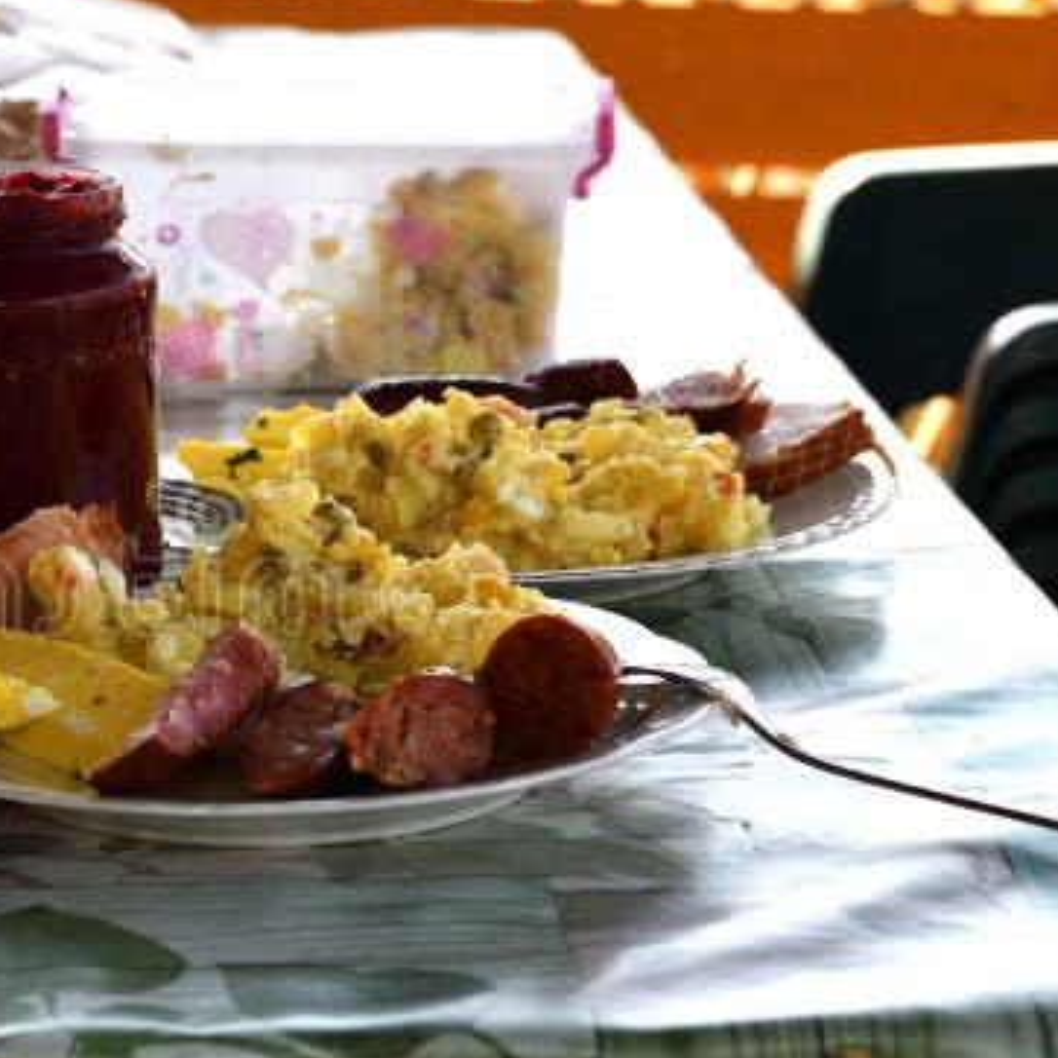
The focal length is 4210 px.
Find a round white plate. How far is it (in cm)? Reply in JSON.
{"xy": [270, 816], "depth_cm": 113.3}
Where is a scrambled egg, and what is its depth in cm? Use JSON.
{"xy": [504, 477], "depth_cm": 132.6}
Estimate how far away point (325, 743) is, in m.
1.144
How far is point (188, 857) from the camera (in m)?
1.156
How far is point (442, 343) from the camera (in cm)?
163.9
